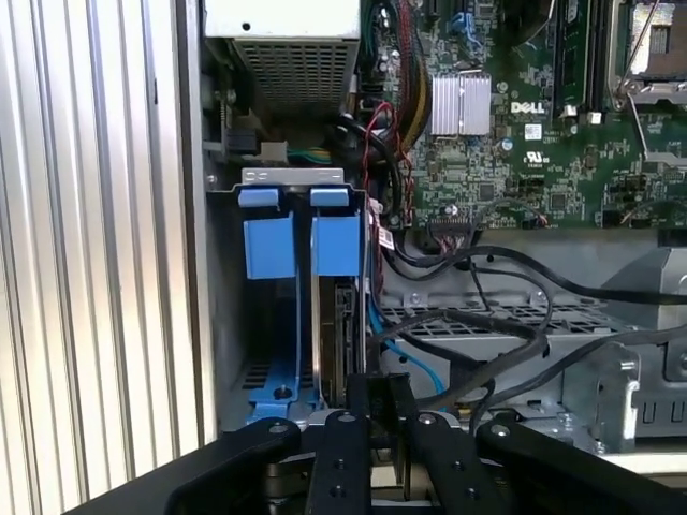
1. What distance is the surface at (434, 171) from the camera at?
From the lens, the surface at (434, 171) is about 31.6 centimetres away.
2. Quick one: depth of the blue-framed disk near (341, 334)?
The blue-framed disk near (341, 334) lies at roughly 19.8 centimetres from the camera.
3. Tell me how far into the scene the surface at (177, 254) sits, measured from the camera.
The surface at (177, 254) sits 34.1 centimetres from the camera.
